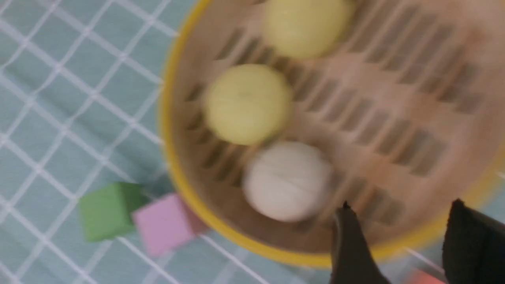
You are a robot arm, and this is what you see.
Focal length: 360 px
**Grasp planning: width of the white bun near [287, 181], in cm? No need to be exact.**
6 cm

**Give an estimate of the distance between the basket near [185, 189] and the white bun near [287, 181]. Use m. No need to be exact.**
0.07 m

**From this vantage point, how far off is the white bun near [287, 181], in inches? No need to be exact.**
8 in

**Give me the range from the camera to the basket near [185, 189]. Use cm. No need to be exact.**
23 cm

